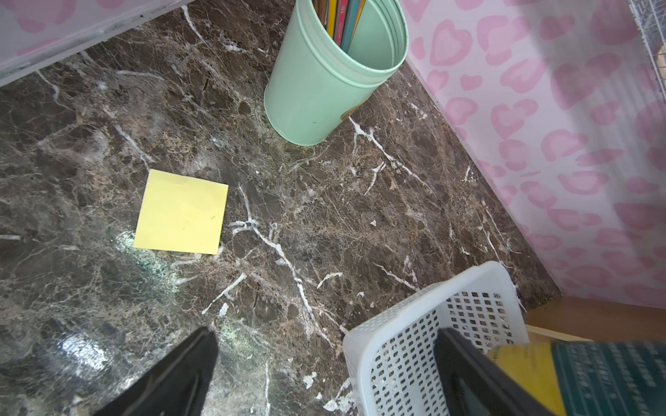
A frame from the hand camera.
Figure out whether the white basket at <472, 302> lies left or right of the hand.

right

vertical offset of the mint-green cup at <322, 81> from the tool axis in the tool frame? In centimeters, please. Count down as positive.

-8.8

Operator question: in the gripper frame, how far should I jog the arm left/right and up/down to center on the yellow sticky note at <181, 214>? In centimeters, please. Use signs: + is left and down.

[15.5, 3.2]

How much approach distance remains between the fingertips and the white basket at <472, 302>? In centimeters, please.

19.1

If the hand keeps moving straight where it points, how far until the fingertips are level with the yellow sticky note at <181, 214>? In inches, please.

6.3

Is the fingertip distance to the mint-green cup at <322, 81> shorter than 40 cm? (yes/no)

Yes.

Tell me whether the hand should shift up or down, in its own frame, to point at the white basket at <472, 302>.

down

